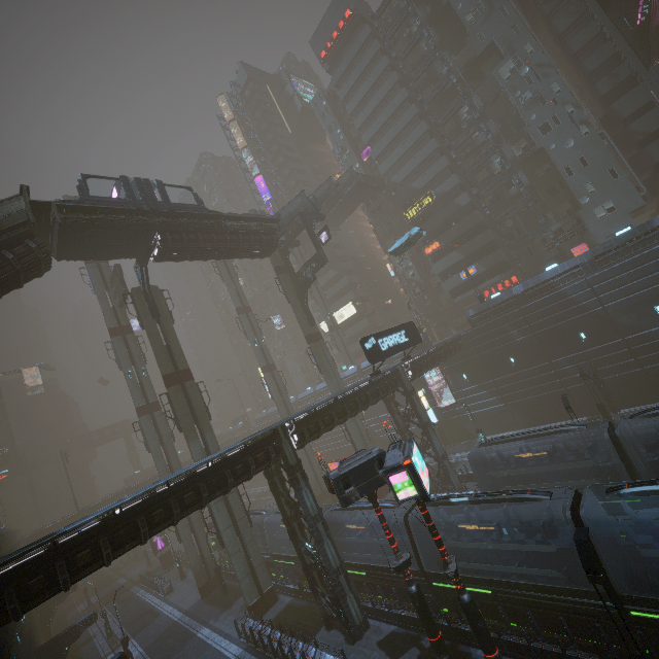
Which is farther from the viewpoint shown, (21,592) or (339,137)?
(339,137)

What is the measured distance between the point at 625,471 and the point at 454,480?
545 inches

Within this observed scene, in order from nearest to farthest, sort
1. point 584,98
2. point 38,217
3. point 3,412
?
1. point 38,217
2. point 584,98
3. point 3,412

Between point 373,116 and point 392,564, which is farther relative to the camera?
point 373,116

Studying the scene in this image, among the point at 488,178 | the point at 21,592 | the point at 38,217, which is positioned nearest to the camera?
the point at 21,592

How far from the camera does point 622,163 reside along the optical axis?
145 ft

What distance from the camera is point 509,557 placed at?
16000mm

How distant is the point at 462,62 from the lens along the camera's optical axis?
1734 inches

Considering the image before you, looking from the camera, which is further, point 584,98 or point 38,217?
point 584,98

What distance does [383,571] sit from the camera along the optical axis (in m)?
19.4

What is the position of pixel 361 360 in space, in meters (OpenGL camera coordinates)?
(6.34, -6.14, -64.38)

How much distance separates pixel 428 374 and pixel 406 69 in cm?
4321

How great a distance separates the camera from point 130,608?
37.1m

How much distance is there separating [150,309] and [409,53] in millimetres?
51637

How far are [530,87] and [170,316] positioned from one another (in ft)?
159

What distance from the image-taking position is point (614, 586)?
11547 millimetres

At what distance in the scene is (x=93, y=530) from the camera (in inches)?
493

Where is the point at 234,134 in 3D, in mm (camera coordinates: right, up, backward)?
(-21445, 43933, -74188)

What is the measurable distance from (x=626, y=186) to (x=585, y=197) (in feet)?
11.6

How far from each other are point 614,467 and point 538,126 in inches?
1568

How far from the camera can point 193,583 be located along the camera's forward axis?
3575 centimetres

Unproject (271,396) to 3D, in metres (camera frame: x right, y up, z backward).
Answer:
(-7.75, -8.99, -43.91)

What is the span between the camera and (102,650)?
98.8 ft
